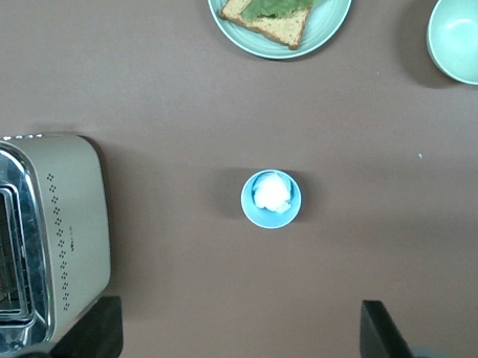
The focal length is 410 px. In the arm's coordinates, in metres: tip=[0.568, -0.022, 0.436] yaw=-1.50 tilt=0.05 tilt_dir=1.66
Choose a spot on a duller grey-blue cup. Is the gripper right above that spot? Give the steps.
Duller grey-blue cup: pixel (270, 200)
Where the gripper would land: (273, 187)
Gap right in the image ~ -0.004 m
Gap up in the image ~ -0.018 m
Image right, in the arm's axes = (cos(yaw), sin(yaw)) = (cos(-1.50), sin(-1.50)) = (0.071, -0.997)
Image up, in the arm's axes = (-sin(yaw), cos(yaw)) = (0.997, 0.071)
Move = gap right * image right + gap up * image up = -0.004 * (0.071, -0.997) + (-0.018) * (0.997, 0.071) = (-0.018, 0.003) m
Goal = tip + move = (0.568, -0.022) + (-0.018, 0.003) = (0.550, -0.019) m
Distance to move = sqrt((-0.018)**2 + 0.003**2) = 0.018 m
Lined up (within 0.02 m)? 0.018 < 0.02, so yes
